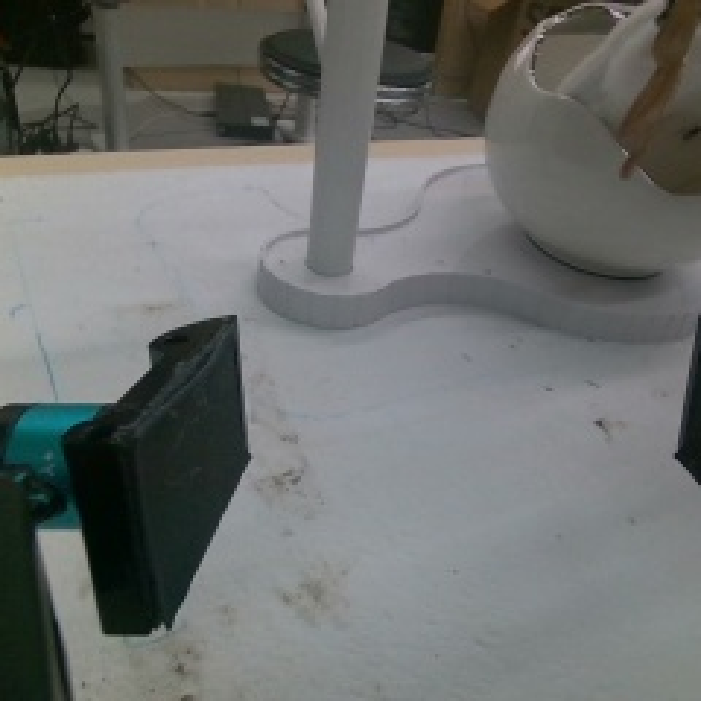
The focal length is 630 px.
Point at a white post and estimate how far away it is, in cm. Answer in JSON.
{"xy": [337, 100], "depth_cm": 22.5}
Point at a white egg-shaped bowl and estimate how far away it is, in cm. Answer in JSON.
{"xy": [620, 226], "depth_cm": 26.1}
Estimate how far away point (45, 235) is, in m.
0.271
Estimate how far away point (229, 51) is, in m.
1.952
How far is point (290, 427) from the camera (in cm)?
20.5
